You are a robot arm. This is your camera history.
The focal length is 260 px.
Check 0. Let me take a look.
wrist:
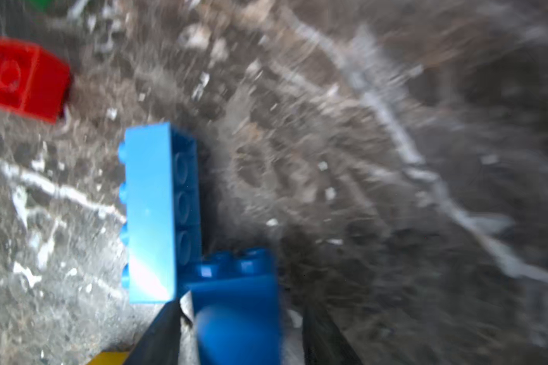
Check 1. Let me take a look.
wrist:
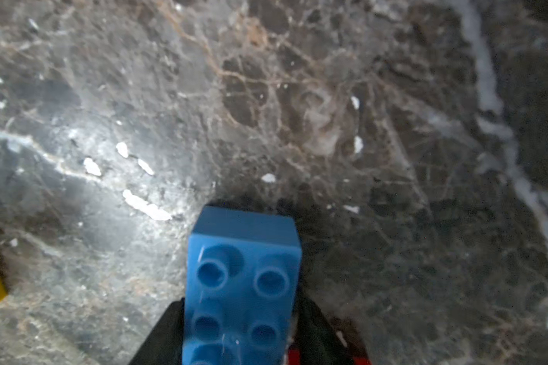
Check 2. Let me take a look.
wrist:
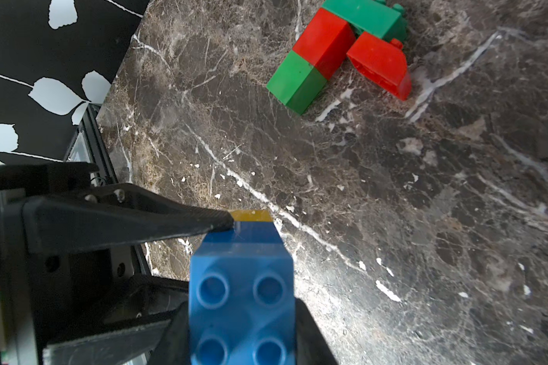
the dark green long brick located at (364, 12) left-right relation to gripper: right
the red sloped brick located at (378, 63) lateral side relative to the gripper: right
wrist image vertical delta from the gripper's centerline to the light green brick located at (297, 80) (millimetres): 47 up
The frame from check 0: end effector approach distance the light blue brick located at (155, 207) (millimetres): 20
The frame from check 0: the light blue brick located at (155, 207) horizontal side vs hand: left
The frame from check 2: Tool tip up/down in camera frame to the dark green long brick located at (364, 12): up
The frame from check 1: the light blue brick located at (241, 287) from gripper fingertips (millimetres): 21
